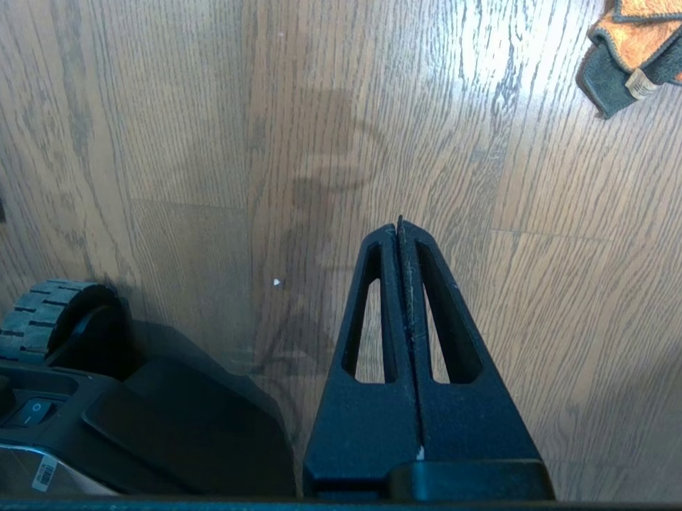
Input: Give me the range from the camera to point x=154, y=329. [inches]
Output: 21.6 in
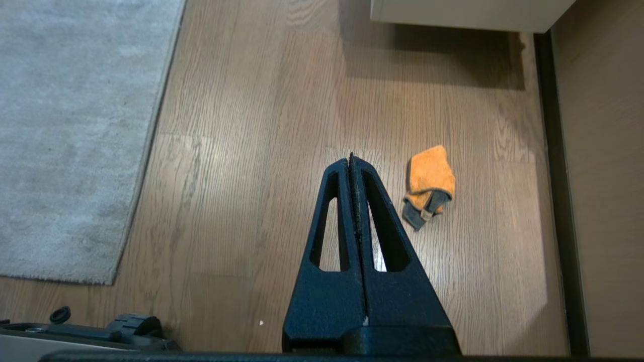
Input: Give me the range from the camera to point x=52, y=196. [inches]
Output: 27.0 in
